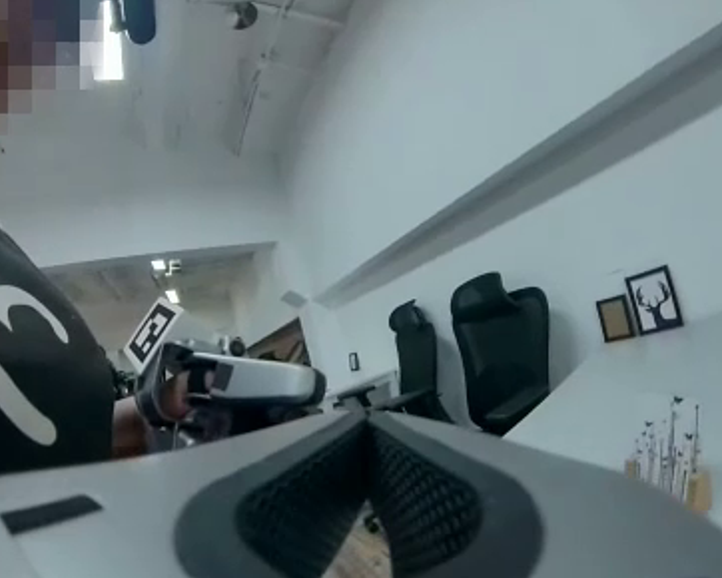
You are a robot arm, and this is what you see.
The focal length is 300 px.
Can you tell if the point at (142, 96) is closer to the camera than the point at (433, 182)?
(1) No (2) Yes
(1)
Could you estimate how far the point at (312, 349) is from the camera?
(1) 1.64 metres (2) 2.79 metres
(2)
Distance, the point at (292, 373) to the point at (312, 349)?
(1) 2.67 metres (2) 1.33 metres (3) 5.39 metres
(1)
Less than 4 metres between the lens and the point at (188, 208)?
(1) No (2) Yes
(2)
